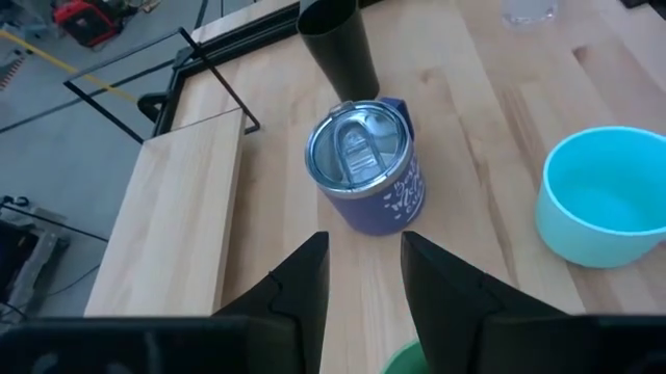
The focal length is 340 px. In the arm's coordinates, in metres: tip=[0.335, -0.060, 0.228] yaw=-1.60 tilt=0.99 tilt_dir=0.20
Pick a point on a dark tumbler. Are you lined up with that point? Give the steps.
Dark tumbler: at (340, 55)
Where the gripper would land if lowered vertically: (438, 355)
Error right in the picture ≈ -0.048 m
Error up in the picture ≈ 0.307 m
Picture right, in the arm's axes = (cos(yaw), sin(yaw)) = (cos(-1.60), sin(-1.60)) = (-0.029, -1.000)
Picture up, in the arm's axes = (-sin(yaw), cos(yaw)) = (1.000, -0.029)
Move = error right × picture right + error up × picture up = -0.048 × (-0.029, -1.000) + 0.307 × (1.000, -0.029) = (0.308, 0.039) m
Goal = tip + move = (0.335, -0.060) + (0.308, 0.039) = (0.643, -0.021) m
Length of the move = √(0.308² + 0.039²) = 0.310 m
Lined up (within 0.02 m)? 0.310 ≥ 0.02, so no
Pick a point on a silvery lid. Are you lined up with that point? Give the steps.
Silvery lid: at (359, 143)
Where the gripper would land if lowered vertically: (438, 355)
Error right in the picture ≈ -0.032 m
Error up in the picture ≈ 0.164 m
Picture right, in the arm's axes = (cos(yaw), sin(yaw)) = (cos(-1.60), sin(-1.60)) = (-0.029, -1.000)
Picture up, in the arm's axes = (-sin(yaw), cos(yaw)) = (1.000, -0.029)
Move = error right × picture right + error up × picture up = -0.032 × (-0.029, -1.000) + 0.164 × (1.000, -0.029) = (0.165, 0.027) m
Goal = tip + move = (0.335, -0.060) + (0.165, 0.027) = (0.500, -0.033) m
Length of the move = √(0.165² + 0.027²) = 0.167 m
Lined up (within 0.02 m)? 0.167 ≥ 0.02, so no
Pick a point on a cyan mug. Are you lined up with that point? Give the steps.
Cyan mug: at (602, 193)
Where the gripper would land if lowered vertically: (438, 355)
Error right in the picture ≈ 0.163 m
Error up in the picture ≈ 0.116 m
Picture right, in the arm's axes = (cos(yaw), sin(yaw)) = (cos(-1.60), sin(-1.60)) = (-0.029, -1.000)
Picture up, in the arm's axes = (-sin(yaw), cos(yaw)) = (1.000, -0.029)
Move = error right × picture right + error up × picture up = 0.163 × (-0.029, -1.000) + 0.116 × (1.000, -0.029) = (0.111, -0.166) m
Goal = tip + move = (0.335, -0.060) + (0.111, -0.166) = (0.446, -0.226) m
Length of the move = √(0.111² + (-0.166)²) = 0.200 m
Lined up (within 0.02 m)? 0.200 ≥ 0.02, so no
